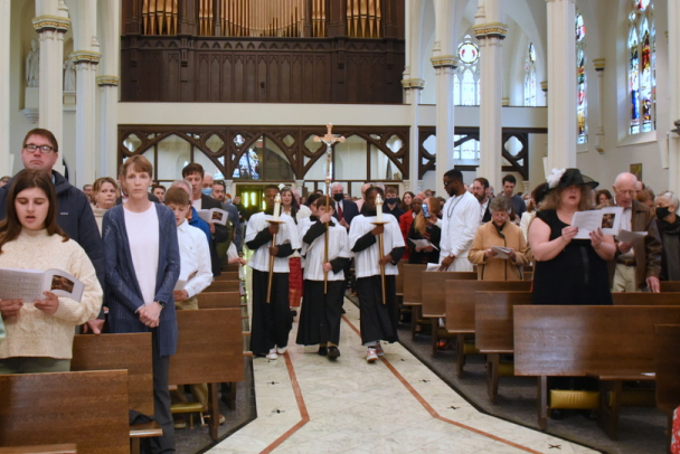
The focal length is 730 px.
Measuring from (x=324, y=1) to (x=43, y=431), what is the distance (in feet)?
61.6

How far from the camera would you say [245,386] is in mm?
5939

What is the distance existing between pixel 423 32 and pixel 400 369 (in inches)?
571

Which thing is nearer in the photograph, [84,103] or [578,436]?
[578,436]

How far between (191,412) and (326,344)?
8.23 feet

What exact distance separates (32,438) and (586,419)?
369cm

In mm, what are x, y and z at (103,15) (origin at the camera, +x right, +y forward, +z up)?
(-5943, 17894, 5326)

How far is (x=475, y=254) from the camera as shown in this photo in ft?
20.9

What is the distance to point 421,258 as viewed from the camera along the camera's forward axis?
29.9ft

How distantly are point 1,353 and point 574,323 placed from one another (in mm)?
3329

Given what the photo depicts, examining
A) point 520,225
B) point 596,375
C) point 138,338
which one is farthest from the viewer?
point 520,225

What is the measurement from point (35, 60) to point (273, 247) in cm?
1711

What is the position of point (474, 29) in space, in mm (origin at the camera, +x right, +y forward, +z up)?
(2511, 13628, 3690)

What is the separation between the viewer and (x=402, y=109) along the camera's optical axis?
19.3 metres

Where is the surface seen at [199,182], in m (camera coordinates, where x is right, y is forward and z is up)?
(-1.16, 5.96, 0.37)

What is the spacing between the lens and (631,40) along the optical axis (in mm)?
17340

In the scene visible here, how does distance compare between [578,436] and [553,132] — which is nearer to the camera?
[578,436]

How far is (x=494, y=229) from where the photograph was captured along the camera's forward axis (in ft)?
21.0

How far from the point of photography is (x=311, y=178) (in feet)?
64.7

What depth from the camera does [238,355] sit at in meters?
4.50

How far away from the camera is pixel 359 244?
680cm

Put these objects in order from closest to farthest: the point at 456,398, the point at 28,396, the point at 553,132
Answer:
the point at 28,396, the point at 456,398, the point at 553,132

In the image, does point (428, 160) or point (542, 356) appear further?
point (428, 160)
